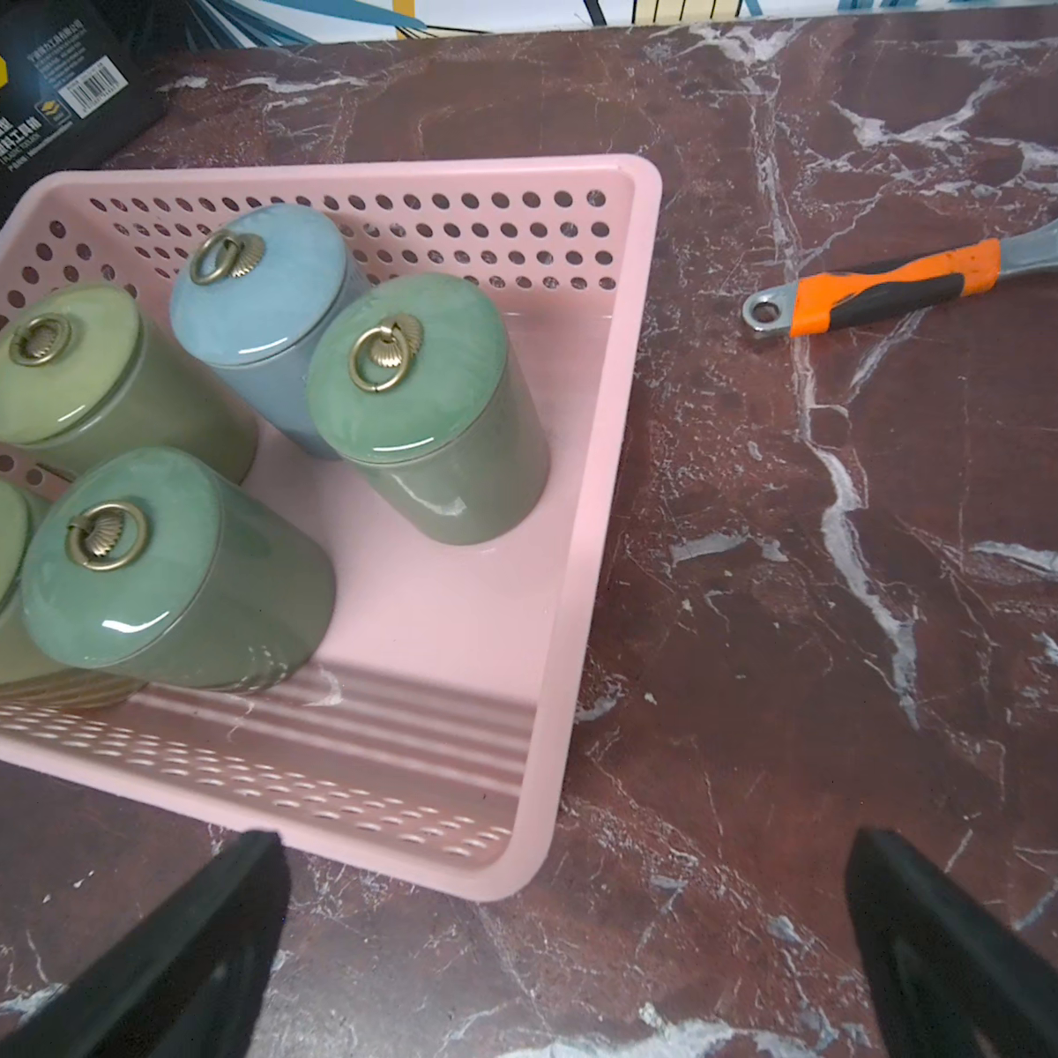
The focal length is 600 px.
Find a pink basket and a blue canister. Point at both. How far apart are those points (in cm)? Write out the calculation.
Pink basket: pixel (398, 758), depth ≈ 25.6 cm
Blue canister: pixel (269, 280), depth ≈ 24.2 cm
Gap across the image ≈ 19.3 cm
Depth gap = 25.6 - 24.2 = 1.4 cm
Distance = sqrt(gap across the image^2 + depth gap^2) = sqrt(19.3^2 + 1.4^2) = 19.4 cm
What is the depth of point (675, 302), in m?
0.317
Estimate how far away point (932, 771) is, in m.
0.220
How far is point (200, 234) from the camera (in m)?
0.331
